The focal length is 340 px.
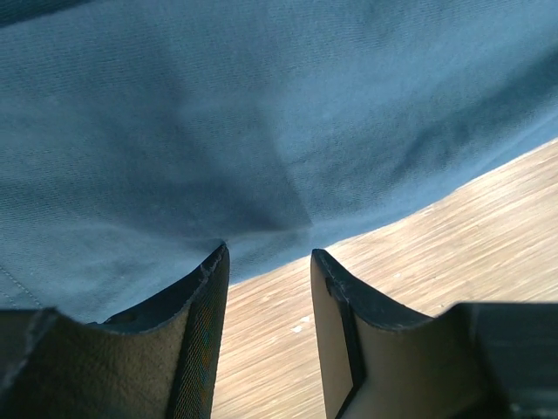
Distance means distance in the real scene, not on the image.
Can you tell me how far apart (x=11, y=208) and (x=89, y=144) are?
0.110 feet

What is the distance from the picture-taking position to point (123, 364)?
4.9 cm

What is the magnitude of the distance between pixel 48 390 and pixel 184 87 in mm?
87

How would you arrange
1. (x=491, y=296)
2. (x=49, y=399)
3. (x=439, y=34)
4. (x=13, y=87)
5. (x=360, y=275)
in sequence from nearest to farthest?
(x=49, y=399) < (x=13, y=87) < (x=439, y=34) < (x=360, y=275) < (x=491, y=296)

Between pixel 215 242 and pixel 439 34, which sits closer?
pixel 439 34

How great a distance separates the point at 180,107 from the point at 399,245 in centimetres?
15.1

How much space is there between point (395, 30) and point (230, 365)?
0.697 feet

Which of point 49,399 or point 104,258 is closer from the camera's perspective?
point 49,399

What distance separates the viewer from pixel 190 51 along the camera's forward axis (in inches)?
3.74

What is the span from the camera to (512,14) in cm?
12.2

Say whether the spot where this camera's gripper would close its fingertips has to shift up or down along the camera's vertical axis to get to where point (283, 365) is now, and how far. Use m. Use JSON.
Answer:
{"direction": "down", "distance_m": 0.095}

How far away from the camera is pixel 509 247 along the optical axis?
24.5cm

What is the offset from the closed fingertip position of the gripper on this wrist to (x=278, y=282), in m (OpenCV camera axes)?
(0.003, 0.021, 0.042)

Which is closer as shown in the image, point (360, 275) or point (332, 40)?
point (332, 40)

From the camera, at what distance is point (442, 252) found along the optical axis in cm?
22.3

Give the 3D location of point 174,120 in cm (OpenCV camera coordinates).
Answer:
(-3.3, -2.8, 10.6)

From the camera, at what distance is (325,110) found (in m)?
0.123

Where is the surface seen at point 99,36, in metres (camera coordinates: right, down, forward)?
(-0.046, -0.045, 0.087)

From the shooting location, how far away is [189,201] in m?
0.125

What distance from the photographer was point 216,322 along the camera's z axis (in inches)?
4.34

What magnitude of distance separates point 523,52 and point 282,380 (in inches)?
9.94

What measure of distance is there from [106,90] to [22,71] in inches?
0.76

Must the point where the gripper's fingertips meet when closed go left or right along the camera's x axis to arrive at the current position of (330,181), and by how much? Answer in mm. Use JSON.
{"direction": "right", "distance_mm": 24}

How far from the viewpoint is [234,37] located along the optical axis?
9.6 cm

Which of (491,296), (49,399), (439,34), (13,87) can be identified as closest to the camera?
(49,399)

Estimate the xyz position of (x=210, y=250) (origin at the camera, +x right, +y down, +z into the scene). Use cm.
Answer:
(-3.0, 1.7, 14.7)

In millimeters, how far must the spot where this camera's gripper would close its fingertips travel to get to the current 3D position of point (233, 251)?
18
